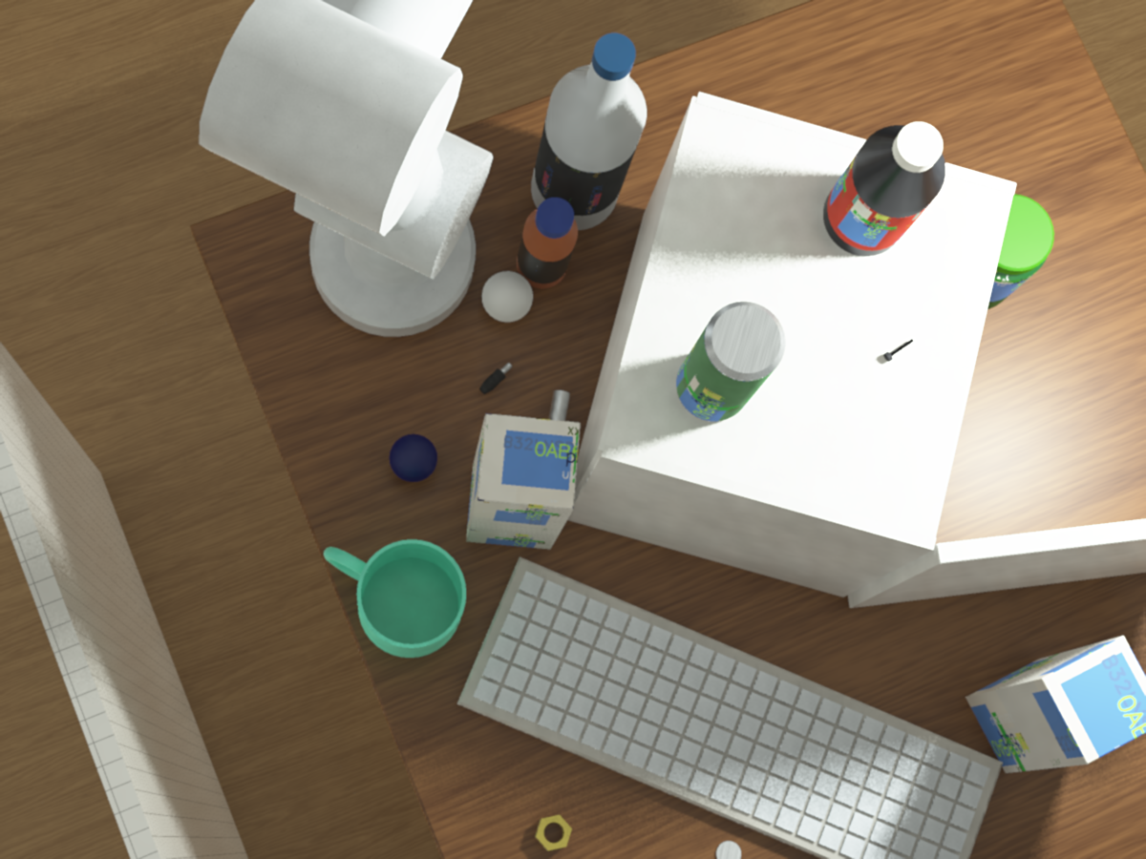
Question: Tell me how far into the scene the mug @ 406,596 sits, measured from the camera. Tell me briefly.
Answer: Somewhere near 1.61 metres.

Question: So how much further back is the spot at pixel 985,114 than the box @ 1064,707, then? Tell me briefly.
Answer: My estimate is 0.30 metres.

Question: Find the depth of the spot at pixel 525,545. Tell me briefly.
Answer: It's about 1.63 metres away.

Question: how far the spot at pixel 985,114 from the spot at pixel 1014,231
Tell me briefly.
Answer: Somewhere around 0.19 metres.

